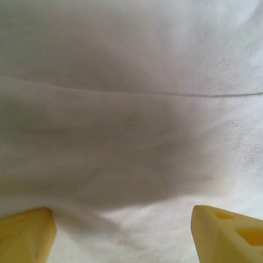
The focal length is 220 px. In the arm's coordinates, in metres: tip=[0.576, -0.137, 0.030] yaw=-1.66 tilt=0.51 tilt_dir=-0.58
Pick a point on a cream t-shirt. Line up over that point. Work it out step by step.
Cream t-shirt: at (114, 84)
Going straight down, the gripper lands at: (116, 210)
Gap right in the picture ≈ 0.000 m
Gap up in the picture ≈ 0.056 m
Picture right, in the arm's axes = (cos(yaw), sin(yaw)) = (cos(-1.66), sin(-1.66)) = (-0.089, -0.996)
Picture up, in the arm's axes = (-sin(yaw), cos(yaw)) = (0.996, -0.089)
Move = gap right × picture right + gap up × picture up = 0.000 × (-0.089, -0.996) + 0.056 × (0.996, -0.089) = (0.056, -0.005) m
Target = tip + move = (0.576, -0.137) + (0.056, -0.005) = (0.632, -0.142) m
Distance to move = √(0.056² + (-0.005)²) = 0.056 m
Lined up before moving (within 0.02 m)? 0.056 ≥ 0.02, so no
